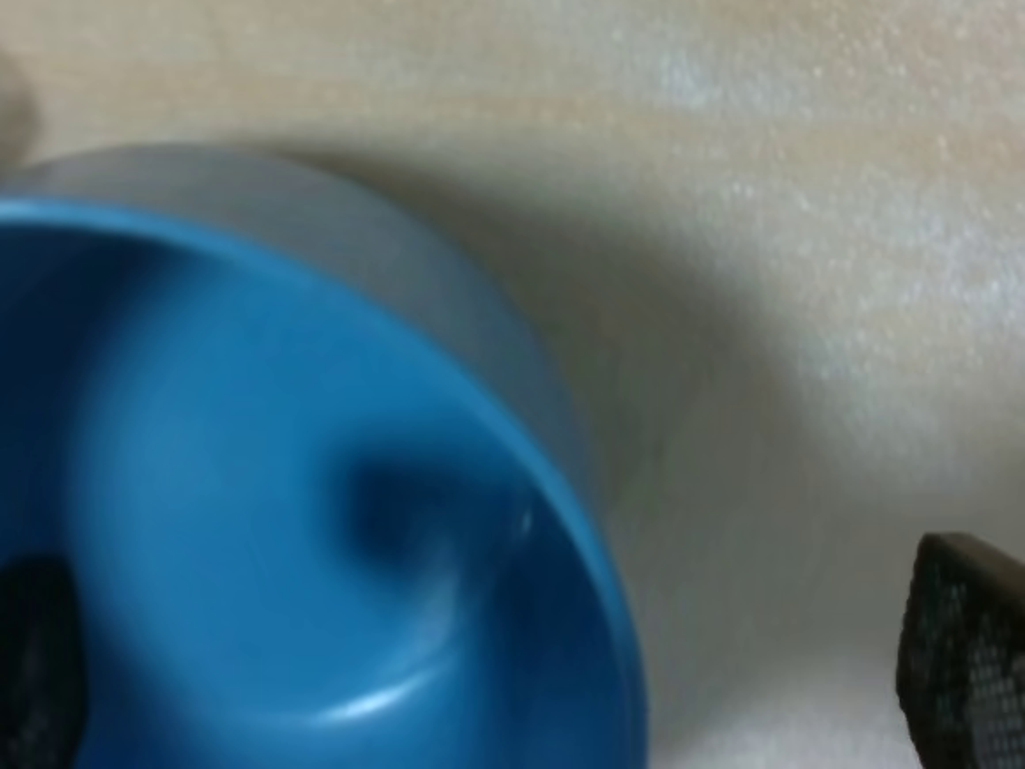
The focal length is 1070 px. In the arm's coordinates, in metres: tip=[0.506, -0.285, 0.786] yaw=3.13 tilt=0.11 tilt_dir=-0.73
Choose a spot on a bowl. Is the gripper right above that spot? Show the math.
Bowl: at (246, 504)
Spot straight below the gripper: (495, 447)
Error right in the picture ≈ -0.039 m
Error up in the picture ≈ -0.011 m
Picture right, in the arm's axes = (cos(yaw), sin(yaw)) = (cos(3.13), sin(3.13)) = (-1.000, 0.012)
Picture up, in the arm's axes = (-sin(yaw), cos(yaw)) = (-0.012, -1.000)
Move = error right × picture right + error up × picture up = -0.039 × (-1.000, 0.012) + (-0.011) × (-0.012, -1.000) = (0.039, 0.011) m
New position = tip + move = (0.506, -0.285) + (0.039, 0.011) = (0.545, -0.274) m
Distance to move = √(0.039² + 0.011²) = 0.041 m
Lined up (within 0.02 m)? 0.041 ≥ 0.02, so no
